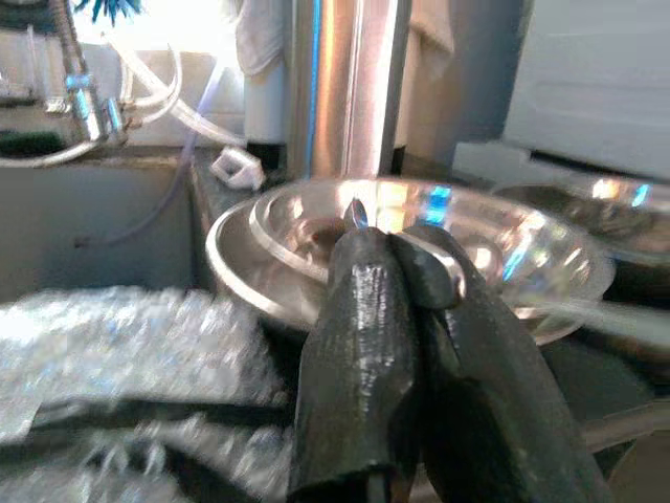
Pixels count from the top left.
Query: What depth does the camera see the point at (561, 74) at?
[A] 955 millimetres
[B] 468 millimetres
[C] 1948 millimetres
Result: B
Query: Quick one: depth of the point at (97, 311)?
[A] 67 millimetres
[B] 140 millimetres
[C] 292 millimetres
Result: B
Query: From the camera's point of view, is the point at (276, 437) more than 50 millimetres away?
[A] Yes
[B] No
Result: A
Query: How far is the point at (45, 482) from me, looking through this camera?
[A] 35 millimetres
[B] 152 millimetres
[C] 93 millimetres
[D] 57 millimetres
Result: C
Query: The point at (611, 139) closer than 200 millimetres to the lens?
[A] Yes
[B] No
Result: B
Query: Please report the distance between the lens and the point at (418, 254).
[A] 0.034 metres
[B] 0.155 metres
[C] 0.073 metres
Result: C
